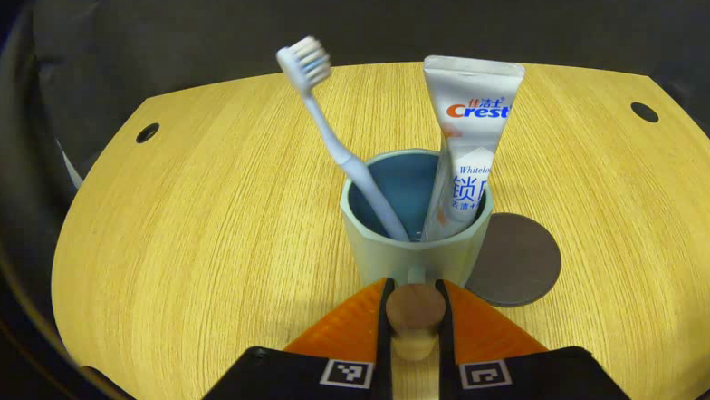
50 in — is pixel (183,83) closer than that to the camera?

Yes

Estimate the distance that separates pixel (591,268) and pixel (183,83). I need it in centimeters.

About 84.1 cm

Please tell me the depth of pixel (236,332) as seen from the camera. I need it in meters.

About 0.251 m

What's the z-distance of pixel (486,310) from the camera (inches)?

About 4.3 in

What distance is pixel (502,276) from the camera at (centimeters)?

About 24.0 cm

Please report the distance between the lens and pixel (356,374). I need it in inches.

About 3.0 in

